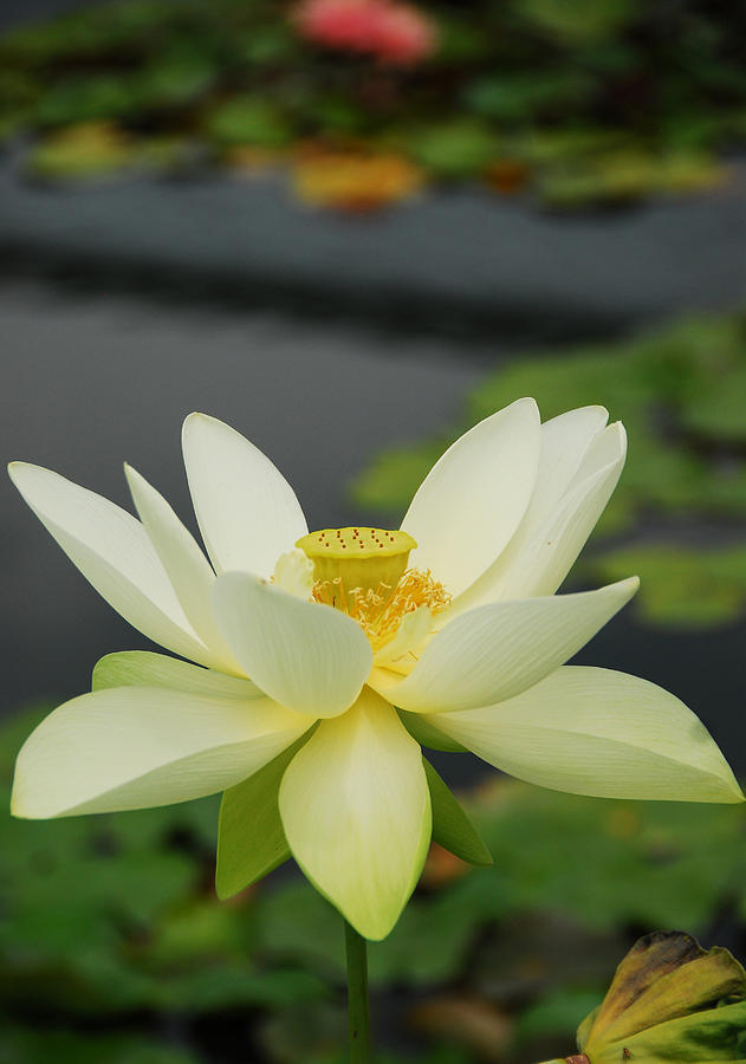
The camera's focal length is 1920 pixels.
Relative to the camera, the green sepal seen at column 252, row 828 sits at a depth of 48.9 cm.
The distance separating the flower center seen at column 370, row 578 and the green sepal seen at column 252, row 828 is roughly 8.1 cm.
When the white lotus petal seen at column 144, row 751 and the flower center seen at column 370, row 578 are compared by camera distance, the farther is the flower center.
